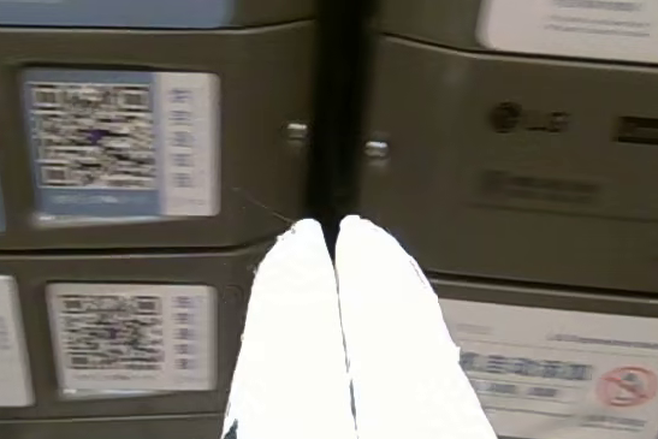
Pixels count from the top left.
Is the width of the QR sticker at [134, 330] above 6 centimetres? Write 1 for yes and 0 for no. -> 1
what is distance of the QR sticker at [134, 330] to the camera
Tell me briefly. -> The depth of the QR sticker at [134, 330] is 49.4 centimetres.
